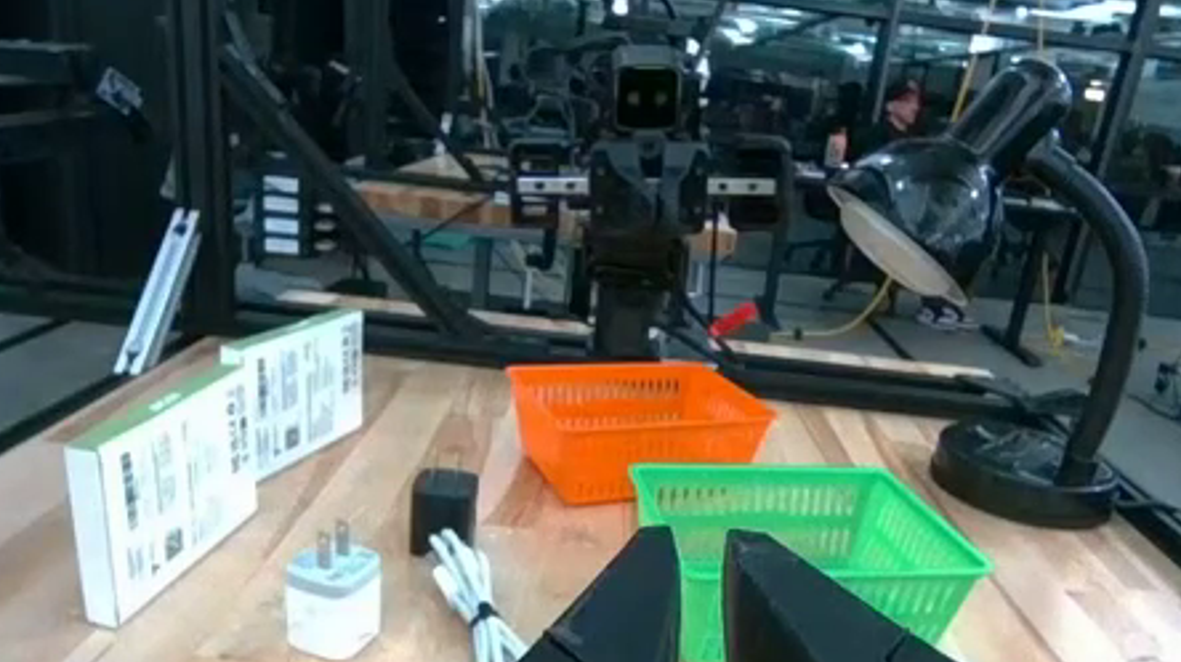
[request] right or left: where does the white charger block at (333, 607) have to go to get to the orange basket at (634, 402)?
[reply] right
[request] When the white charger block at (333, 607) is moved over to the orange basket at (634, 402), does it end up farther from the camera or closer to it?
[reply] farther
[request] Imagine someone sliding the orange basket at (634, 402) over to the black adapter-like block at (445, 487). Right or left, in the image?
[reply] left
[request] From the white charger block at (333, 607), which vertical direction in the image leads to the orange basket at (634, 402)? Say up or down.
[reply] up
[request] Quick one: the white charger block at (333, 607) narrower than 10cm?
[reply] Yes
